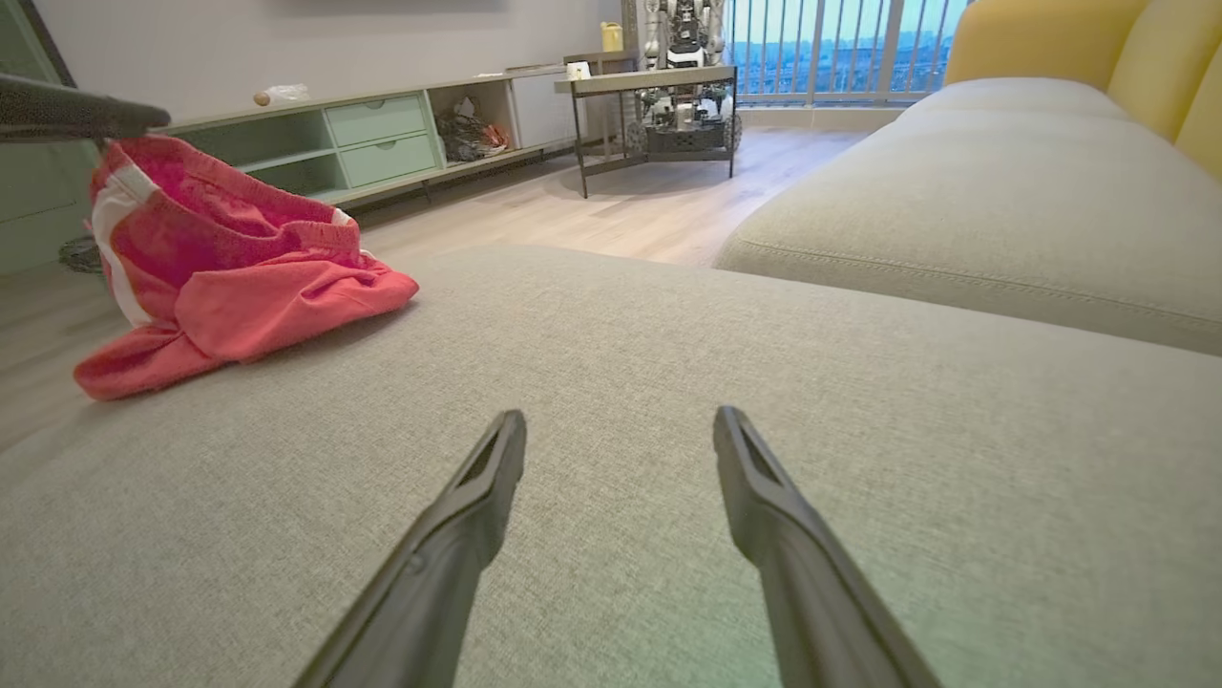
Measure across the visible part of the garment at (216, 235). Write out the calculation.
Real span ≈ 14.7 cm
Edges: (188, 143), (254, 360)
Apparent span = √((254 − 188)² + (360 − 143)²) = 227 px
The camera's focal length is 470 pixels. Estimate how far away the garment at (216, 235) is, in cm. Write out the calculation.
Distance from the camera = focal length × real span ÷ apparent span = 470 × 14.7 ÷ 227 = 30.4 cm
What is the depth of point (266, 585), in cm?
16.8
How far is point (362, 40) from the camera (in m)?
2.06
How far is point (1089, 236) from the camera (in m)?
0.41
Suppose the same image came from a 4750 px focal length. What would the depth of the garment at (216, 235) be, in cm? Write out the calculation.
Distance from the camera = focal length × real span ÷ apparent span = 4750 × 14.7 ÷ 227 = 307.6 cm
